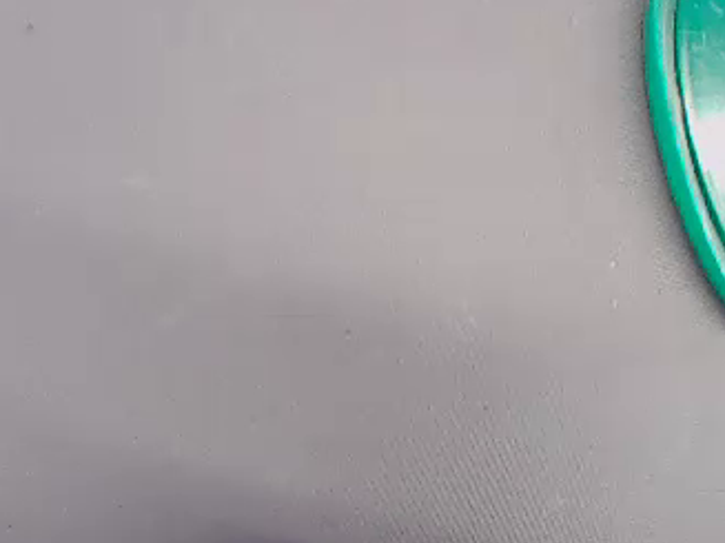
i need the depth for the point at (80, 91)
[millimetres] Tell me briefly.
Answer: The point at (80, 91) sits 86 mm from the camera.
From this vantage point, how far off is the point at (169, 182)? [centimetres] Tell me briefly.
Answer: Looking through the camera, the point at (169, 182) is about 8.6 cm away.
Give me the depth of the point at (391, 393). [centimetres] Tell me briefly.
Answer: From the lens, the point at (391, 393) is about 8.5 cm away.
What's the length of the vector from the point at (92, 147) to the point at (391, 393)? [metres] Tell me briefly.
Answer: The straight-line distance between the point at (92, 147) and the point at (391, 393) is 0.057 m.
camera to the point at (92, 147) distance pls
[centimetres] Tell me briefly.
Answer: The depth of the point at (92, 147) is 8.6 cm.
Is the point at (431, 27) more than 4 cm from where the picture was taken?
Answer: yes
